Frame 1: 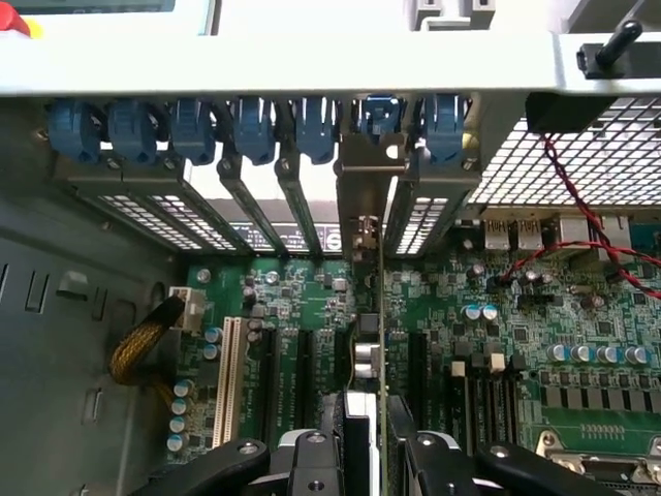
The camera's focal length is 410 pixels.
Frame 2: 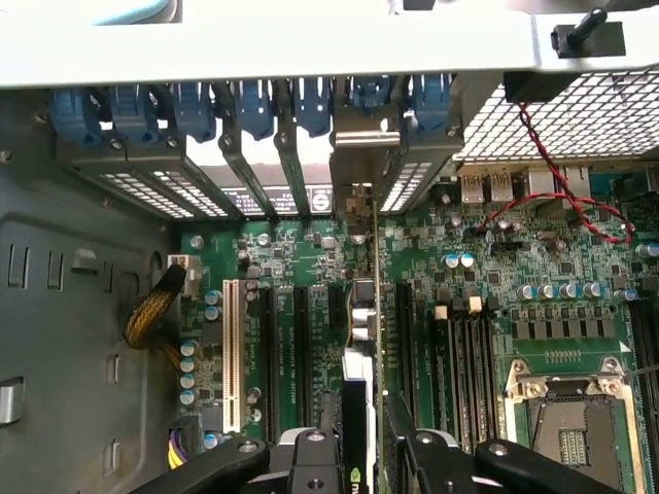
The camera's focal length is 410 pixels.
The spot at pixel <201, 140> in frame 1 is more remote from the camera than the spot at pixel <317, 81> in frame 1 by 3.1 centimetres.
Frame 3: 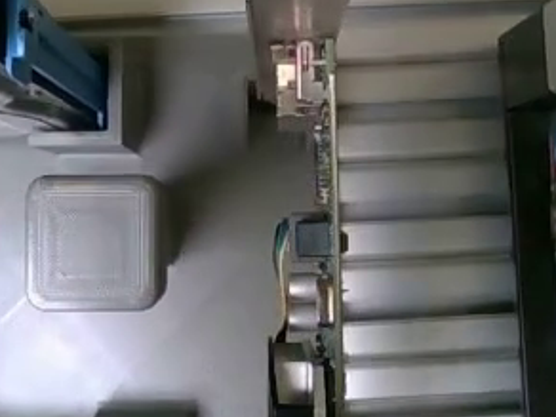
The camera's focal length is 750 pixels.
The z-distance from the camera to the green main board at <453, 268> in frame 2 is 24.9 centimetres.
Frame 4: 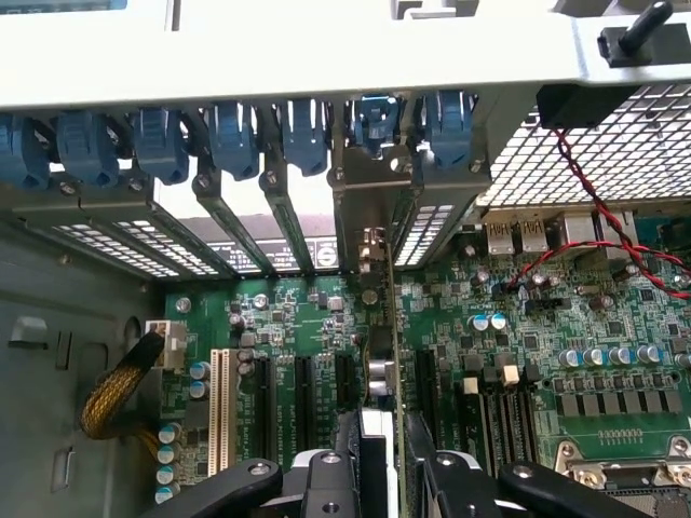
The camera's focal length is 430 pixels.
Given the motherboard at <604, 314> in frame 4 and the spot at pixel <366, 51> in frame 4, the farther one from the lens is the motherboard at <604, 314> in frame 4.
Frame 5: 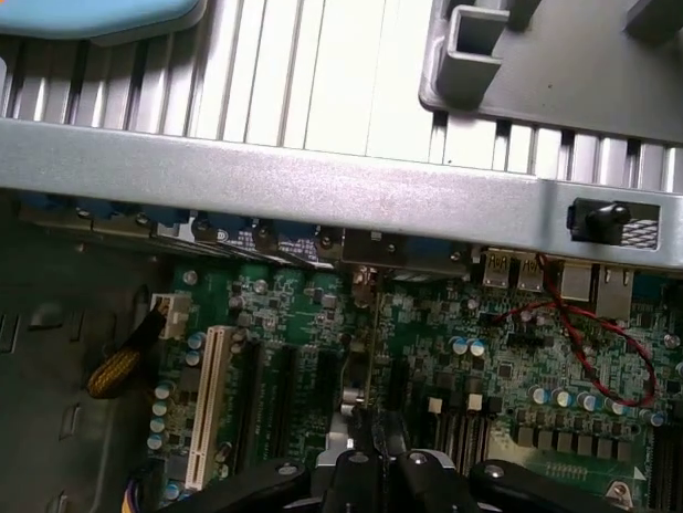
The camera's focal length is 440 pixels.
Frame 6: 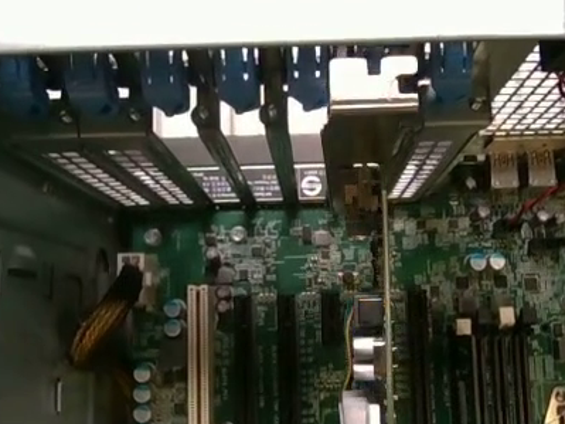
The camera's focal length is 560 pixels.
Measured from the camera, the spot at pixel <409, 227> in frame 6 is 27.0 centimetres away.
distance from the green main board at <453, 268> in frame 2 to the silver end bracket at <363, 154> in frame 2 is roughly 12.3 centimetres
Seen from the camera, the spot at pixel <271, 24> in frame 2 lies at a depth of 10.7 centimetres.
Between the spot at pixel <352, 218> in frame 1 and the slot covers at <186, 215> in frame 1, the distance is 7.2 centimetres.
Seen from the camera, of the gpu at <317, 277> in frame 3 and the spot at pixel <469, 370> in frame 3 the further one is the spot at pixel <469, 370> in frame 3.
